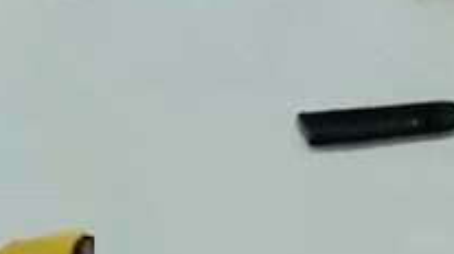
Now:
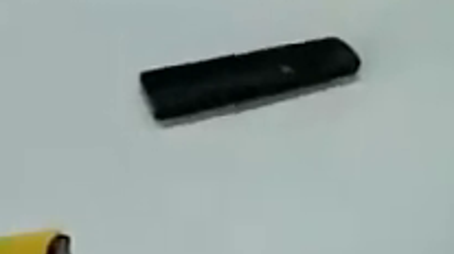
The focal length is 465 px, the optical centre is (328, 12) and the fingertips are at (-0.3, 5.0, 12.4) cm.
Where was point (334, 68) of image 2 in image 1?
[450, 122]
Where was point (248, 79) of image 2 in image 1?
[381, 126]
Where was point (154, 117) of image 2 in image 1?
[309, 144]
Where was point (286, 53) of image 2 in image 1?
[411, 110]
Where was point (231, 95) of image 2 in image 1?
[369, 133]
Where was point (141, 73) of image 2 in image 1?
[298, 114]
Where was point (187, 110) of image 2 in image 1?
[337, 140]
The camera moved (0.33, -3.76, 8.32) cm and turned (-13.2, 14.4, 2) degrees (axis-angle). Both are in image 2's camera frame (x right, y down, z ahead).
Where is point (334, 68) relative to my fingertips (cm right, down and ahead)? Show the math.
Match in image 1: (450, 122)
Lens distortion: too large to triangulate
Depth by eye ~ 32.1 cm
Right of the camera = (x - centre x) * depth / focal length = (334 - 328) * 32.1 / 465 = 0.4 cm
Down from the camera = (y - centre y) * depth / focal length = (68 - 12) * 32.1 / 465 = 3.9 cm
Offset = (right, down, depth) - fingertips = (0.4, 3.9, 32.1) - (-0.3, 5.0, 12.4) = (0.7, -1.1, 19.7) cm
Would the fingertips close on that exact spot? no
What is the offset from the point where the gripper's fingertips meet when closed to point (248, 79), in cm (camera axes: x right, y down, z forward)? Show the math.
Match in image 1: (381, 126)
Lens distortion: small
Without the rotation = (381, 126) rotated by (13.2, -14.4, -2) degrees = (265, 16)
Disparity in y = 16 - 79 = -63 px
Pixels from centre = 16 - 12 = 4 px
Depth = (focal length * move down - pixels from centre * move ahead) / disparity = (465 * (-3.76) - 4 * 8.32) / (-63) = (-1748.4 - 33.28) / (-63) = -1781.68 / (-63) = 28.3 cm
Right of the camera ~ -5.0 cm
Down from the camera ~ 4.2 cm
Offset = (right, down, depth) - fingertips = (-5.0, 4.2, 28.3) - (-0.3, 5.0, 12.4) = (-4.7, -0.8, 15.9) cm
Would the fingertips close on that exact spot? no
